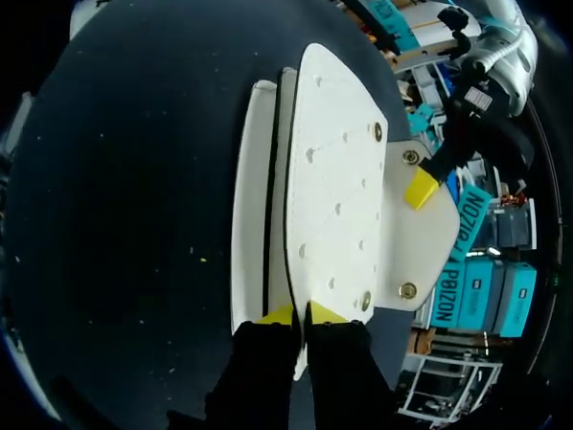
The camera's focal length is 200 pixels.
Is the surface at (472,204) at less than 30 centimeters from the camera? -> no
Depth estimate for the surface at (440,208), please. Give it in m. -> 0.162 meters
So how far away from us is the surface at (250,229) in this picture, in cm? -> 13.8 centimeters
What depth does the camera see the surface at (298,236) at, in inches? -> 3.9 inches
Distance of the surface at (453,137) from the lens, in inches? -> 5.5 inches
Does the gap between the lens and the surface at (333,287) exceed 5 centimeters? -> yes
